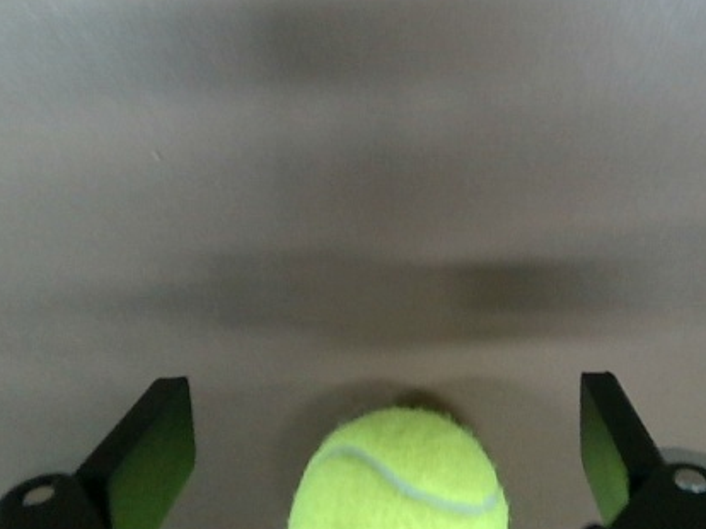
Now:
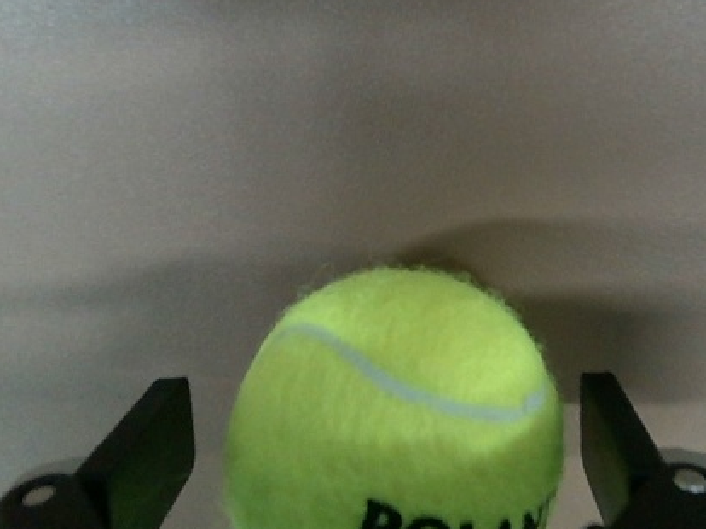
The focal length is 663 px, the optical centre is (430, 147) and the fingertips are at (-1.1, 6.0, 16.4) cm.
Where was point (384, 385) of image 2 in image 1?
[401, 488]
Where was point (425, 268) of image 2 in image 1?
[423, 409]
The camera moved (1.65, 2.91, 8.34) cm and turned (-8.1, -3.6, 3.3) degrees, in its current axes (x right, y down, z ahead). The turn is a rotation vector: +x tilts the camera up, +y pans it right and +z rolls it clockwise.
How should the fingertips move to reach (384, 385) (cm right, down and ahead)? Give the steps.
Same point in image 1: (401, 488)
Lens distortion: small
Without the rotation = (401, 488) rotated by (8.1, 3.6, -3.3) degrees = (459, 377)
Shift in x = 459 - 384 = 75 px
Pixels from centre = 459 - 430 = 29 px
Depth = (focal length * move right - pixels from centre * move ahead) / shift = (663 * 1.65 - 29 * 8.34) / 75 = (1093.95 - 241.86) / 75 = 852.09 / 75 = 11.4 cm
Right of the camera = (x - centre x) * depth / focal length = (384 - 430) * 11.4 / 663 = -0.8 cm
Down from the camera = (y - centre y) * depth / focal length = (385 - 147) * 11.4 / 663 = 4.1 cm
From the fingertips = (right, down, depth) - fingertips = (-0.8, 4.1, 11.4) - (-1.1, 6.0, 16.4) = (0.3, -1.9, -5.0) cm
Between the fingers? no
